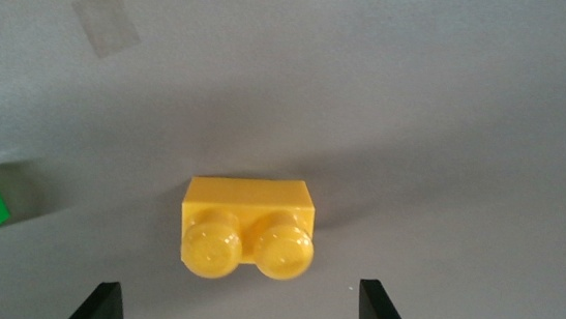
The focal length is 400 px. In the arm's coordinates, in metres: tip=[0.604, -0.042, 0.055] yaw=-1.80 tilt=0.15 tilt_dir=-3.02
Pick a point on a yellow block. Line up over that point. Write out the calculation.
Yellow block: pixel (238, 221)
Spot straight below the gripper: (243, 255)
Error right in the image ≈ -0.002 m
Error up in the image ≈ 0.017 m
Image right, in the arm's axes = (cos(yaw), sin(yaw)) = (cos(-1.80), sin(-1.80)) = (-0.227, -0.974)
Image up, in the arm's axes = (-sin(yaw), cos(yaw)) = (0.974, -0.227)
Move = error right × image right + error up × image up = -0.002 × (-0.227, -0.974) + 0.017 × (0.974, -0.227) = (0.017, -0.002) m
Goal = tip + move = (0.604, -0.042) + (0.017, -0.002) = (0.621, -0.044) m
Length of the move = √(0.017² + (-0.002)²) = 0.017 m
Lined up before the move (within 0.02 m)? 0.017 < 0.02, so yes
